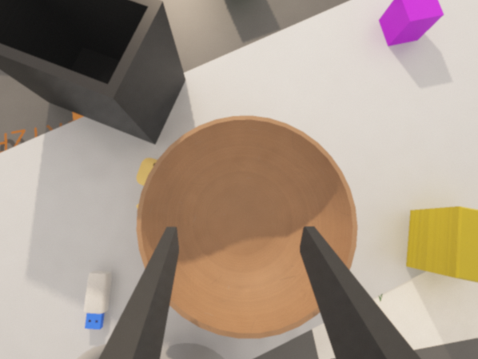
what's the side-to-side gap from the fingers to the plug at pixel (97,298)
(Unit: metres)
Close to 0.104 metres to the left.
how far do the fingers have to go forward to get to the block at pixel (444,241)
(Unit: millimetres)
23 millimetres from the fingertips.
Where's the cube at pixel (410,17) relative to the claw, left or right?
Confirmed: right.
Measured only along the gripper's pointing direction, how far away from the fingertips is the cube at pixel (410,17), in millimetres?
Approximately 134 millimetres.
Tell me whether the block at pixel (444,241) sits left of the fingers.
nope
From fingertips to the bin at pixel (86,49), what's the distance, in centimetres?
About 22.6 centimetres straight-line.
